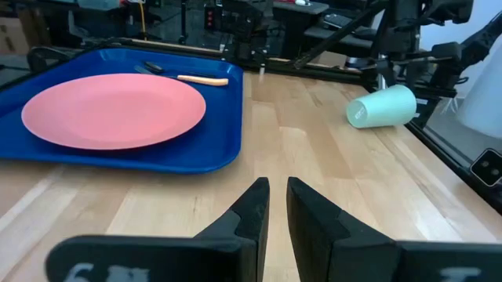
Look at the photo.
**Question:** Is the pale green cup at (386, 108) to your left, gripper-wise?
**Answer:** no

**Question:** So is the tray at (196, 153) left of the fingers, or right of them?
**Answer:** left

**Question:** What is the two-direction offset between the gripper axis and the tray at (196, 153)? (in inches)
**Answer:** left: 3.6 in, then down: 3.2 in

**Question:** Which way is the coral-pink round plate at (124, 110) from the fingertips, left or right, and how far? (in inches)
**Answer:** left: 8.9 in

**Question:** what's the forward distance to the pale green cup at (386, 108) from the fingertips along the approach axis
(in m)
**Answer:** 0.376 m

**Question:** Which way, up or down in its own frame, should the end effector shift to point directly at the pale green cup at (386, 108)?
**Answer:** down

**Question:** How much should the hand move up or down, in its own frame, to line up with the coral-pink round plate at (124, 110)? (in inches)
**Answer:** down: 1.5 in

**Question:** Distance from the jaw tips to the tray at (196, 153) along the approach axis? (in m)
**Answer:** 0.239 m

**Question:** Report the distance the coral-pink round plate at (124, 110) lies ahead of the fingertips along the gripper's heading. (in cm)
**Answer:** 31.9 cm

